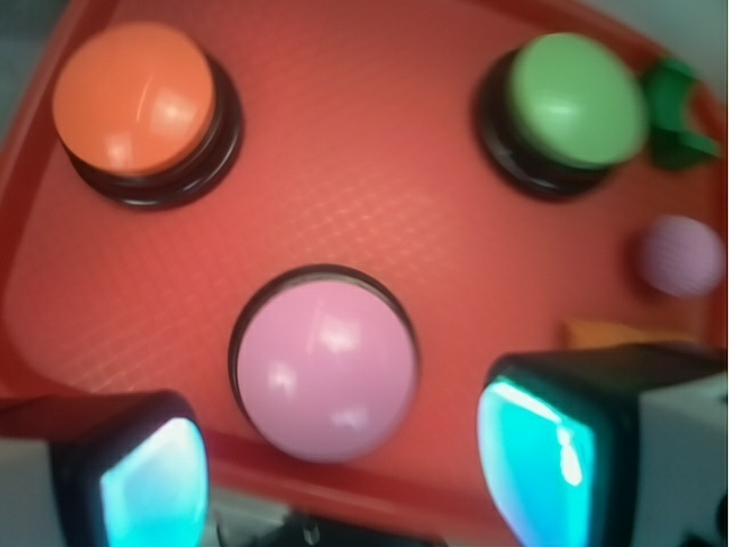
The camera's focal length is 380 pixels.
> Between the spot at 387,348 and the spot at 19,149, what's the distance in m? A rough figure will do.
0.19 meters
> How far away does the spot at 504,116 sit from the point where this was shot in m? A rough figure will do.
0.18 meters
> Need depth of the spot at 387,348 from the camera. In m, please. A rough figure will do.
0.15 meters
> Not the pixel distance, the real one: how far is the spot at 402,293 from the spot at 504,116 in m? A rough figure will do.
0.10 meters
